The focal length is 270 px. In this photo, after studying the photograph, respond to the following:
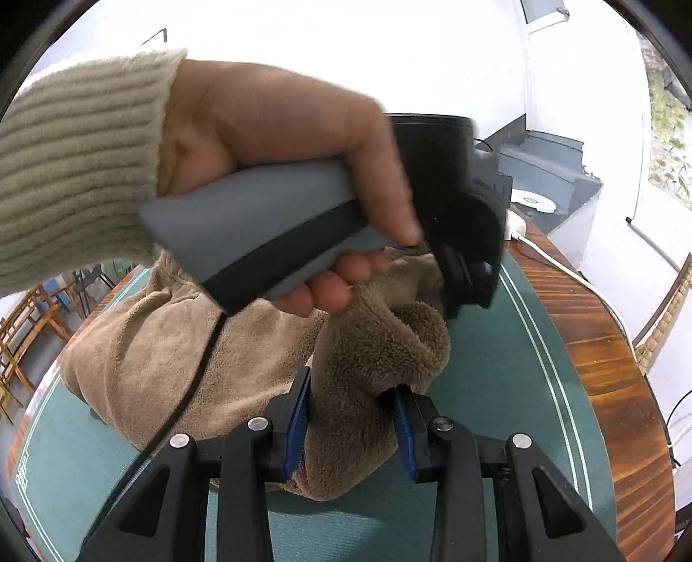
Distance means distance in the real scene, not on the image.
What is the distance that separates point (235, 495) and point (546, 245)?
1.744 ft

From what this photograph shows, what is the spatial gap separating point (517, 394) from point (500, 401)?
19mm

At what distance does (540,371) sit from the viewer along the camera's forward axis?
0.20m

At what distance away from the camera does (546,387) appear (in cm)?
18.6

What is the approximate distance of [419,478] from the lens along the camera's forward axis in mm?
65

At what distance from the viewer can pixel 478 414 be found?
7.19 inches

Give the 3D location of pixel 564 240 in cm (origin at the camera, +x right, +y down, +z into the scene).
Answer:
(112.4, -33.8, 102.9)

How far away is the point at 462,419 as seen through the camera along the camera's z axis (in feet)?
0.60

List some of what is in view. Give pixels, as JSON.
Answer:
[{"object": "cream knit sleeve", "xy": [73, 160]}]

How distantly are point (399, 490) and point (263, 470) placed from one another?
123 mm

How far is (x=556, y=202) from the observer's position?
1.00 metres

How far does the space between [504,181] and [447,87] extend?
5.276ft

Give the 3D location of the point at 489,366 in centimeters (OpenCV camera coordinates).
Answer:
(13.0, 5.7, 21.8)

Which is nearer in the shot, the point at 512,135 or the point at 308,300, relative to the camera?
the point at 308,300

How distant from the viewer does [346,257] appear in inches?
3.76

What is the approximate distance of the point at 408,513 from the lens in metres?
0.13

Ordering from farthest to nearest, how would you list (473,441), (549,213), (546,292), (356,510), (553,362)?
(549,213) > (546,292) > (553,362) > (356,510) > (473,441)
